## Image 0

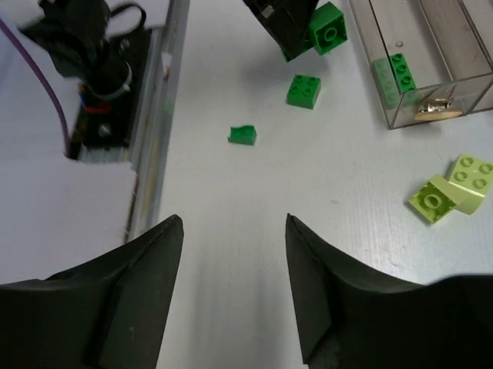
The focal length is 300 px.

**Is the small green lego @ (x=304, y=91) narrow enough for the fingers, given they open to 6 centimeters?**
yes

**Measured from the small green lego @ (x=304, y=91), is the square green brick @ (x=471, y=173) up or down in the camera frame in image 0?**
down

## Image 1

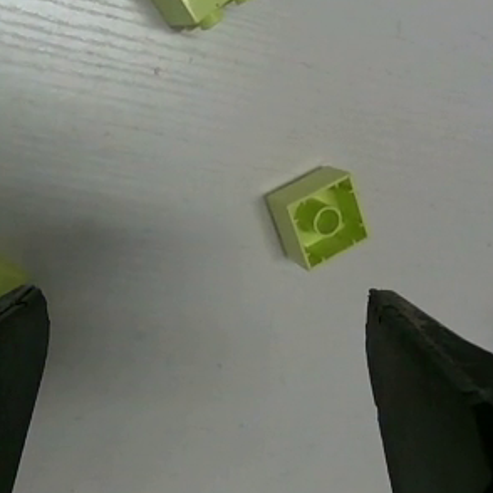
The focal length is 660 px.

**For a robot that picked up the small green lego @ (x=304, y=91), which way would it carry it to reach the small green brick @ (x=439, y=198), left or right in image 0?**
right

